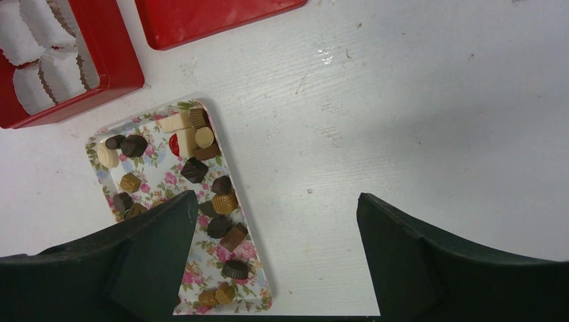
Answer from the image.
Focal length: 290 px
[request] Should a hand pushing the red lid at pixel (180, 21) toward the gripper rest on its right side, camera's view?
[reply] No
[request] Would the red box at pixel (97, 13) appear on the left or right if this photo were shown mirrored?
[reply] Right
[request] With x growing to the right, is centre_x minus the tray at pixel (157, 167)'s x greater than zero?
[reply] Yes
